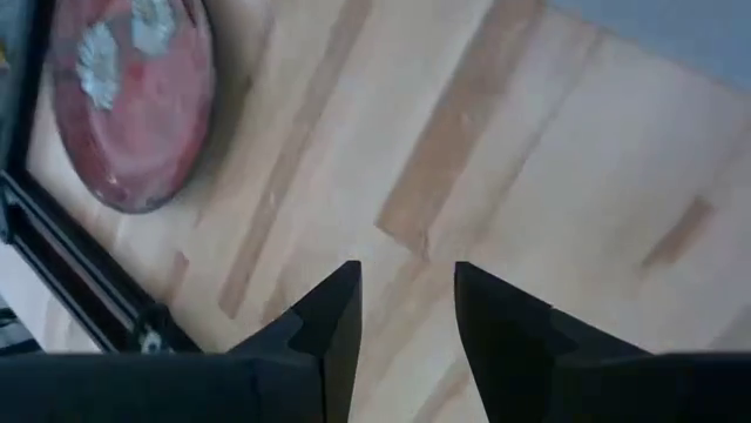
**Question:** The gripper needs to line up with the red plate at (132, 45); what side-to-side move does that take?
A. right: 22 centimetres
B. left: 22 centimetres
**Answer:** B

**Question:** In the direction the gripper is pointing, how far off is the red plate?
A. 15 centimetres
B. 25 centimetres
**Answer:** B

**Question:** How far above or below the gripper's pointing line does the red plate sit in the in-hand camera?
A. down: 8 centimetres
B. up: 8 centimetres
**Answer:** B

